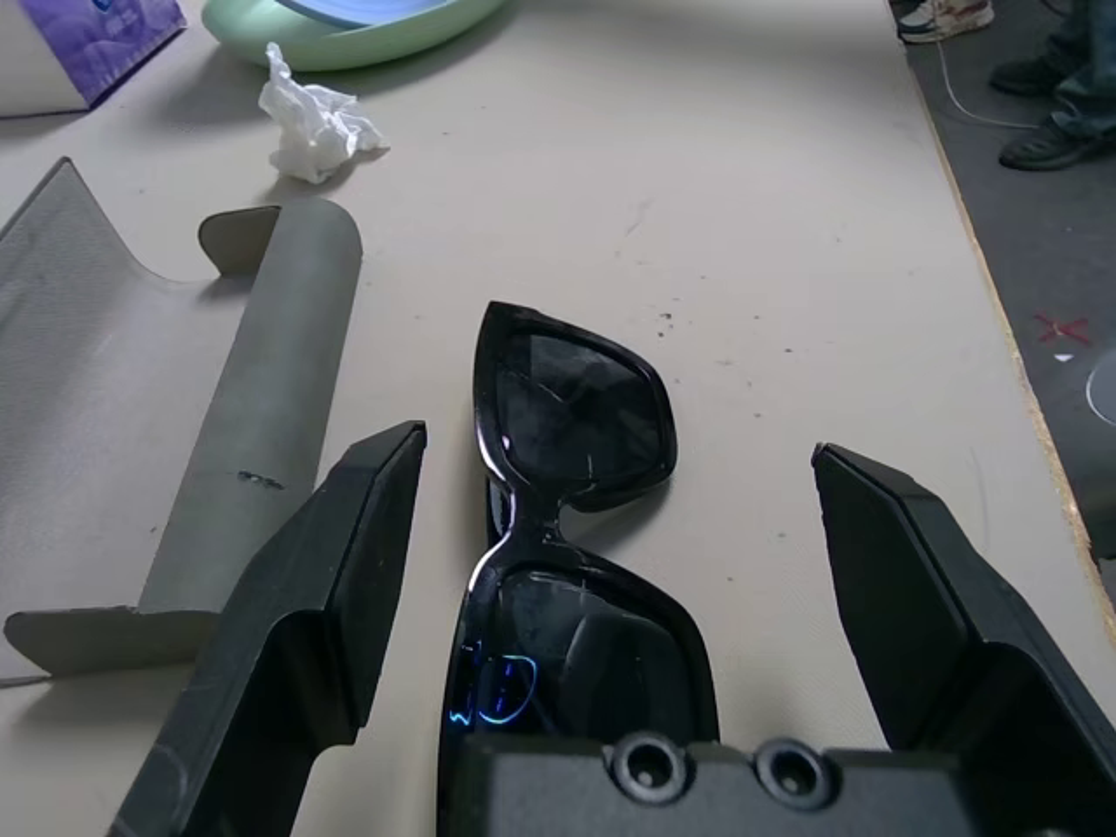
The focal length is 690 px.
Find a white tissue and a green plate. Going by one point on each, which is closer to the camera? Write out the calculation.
White tissue: pixel (323, 126), depth ≈ 27.8 cm
Green plate: pixel (311, 44), depth ≈ 33.5 cm
Depths: 27.8 < 33.5
Closer: white tissue
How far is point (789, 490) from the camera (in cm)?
16.9
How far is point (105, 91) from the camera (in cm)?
39.3
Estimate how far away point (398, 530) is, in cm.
10.9
